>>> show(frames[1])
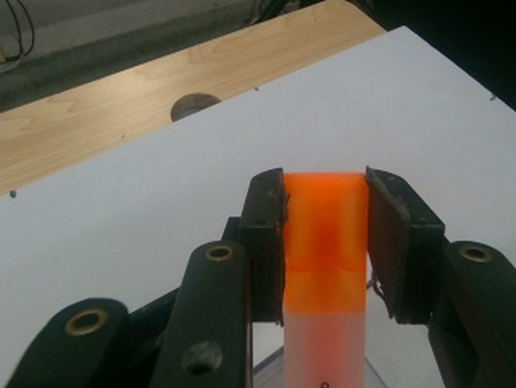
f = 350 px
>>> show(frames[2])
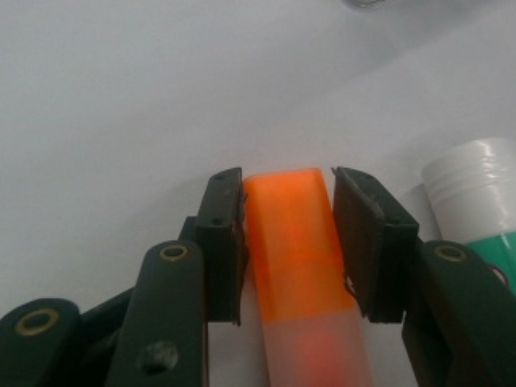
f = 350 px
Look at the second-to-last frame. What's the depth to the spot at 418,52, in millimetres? 347
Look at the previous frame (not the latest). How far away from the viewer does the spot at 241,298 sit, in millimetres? 62
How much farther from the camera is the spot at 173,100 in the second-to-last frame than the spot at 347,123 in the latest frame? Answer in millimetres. 204
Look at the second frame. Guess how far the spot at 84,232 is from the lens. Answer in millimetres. 109
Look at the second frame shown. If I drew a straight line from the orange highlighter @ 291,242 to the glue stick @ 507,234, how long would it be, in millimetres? 54
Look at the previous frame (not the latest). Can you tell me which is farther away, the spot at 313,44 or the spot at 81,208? spot at 313,44
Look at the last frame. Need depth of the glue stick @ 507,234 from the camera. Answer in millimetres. 86
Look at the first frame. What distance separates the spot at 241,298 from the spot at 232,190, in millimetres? 202
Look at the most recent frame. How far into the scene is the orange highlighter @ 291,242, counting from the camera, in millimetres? 83
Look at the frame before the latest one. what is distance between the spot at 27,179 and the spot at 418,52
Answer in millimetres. 373
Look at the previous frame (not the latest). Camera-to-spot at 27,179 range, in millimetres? 284
